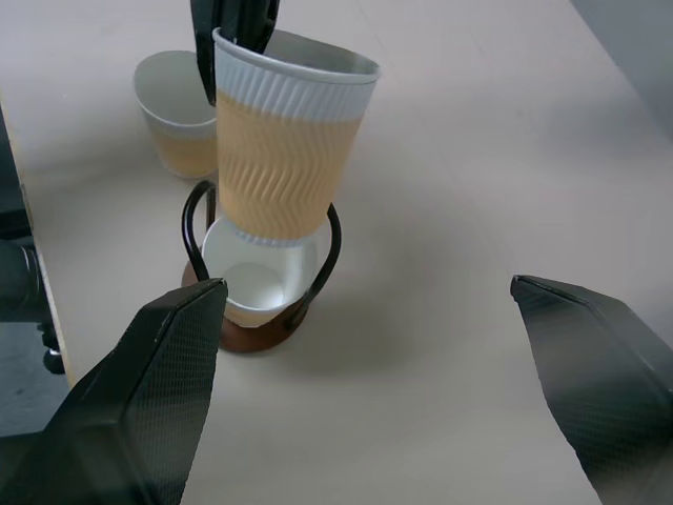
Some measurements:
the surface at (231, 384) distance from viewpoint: 31.6 cm
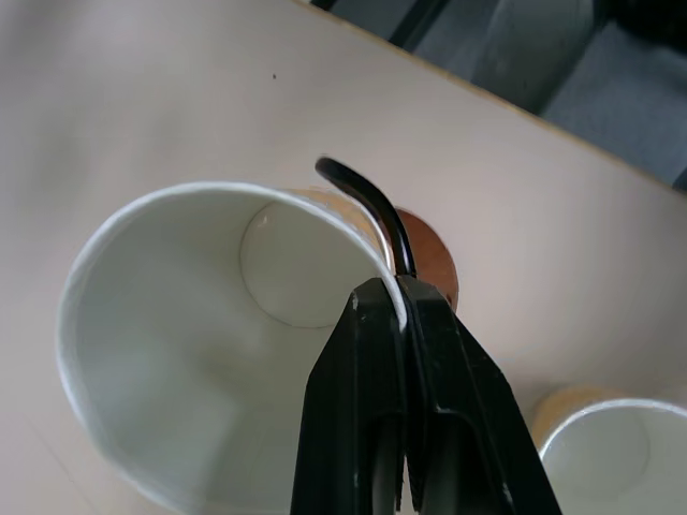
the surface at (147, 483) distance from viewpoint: 8.2 cm
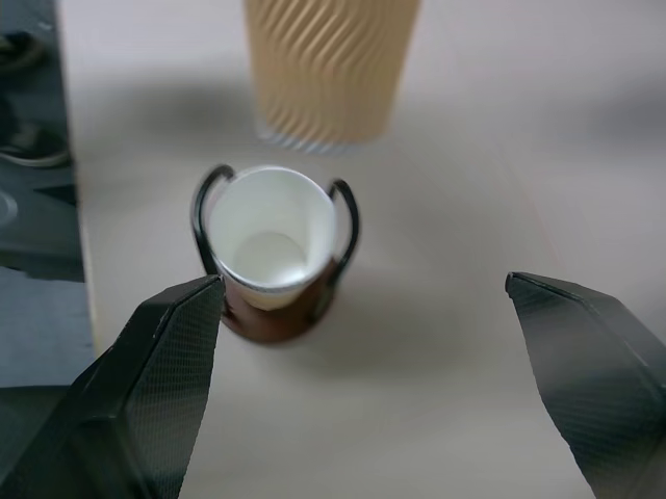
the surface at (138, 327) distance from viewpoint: 6.9 cm
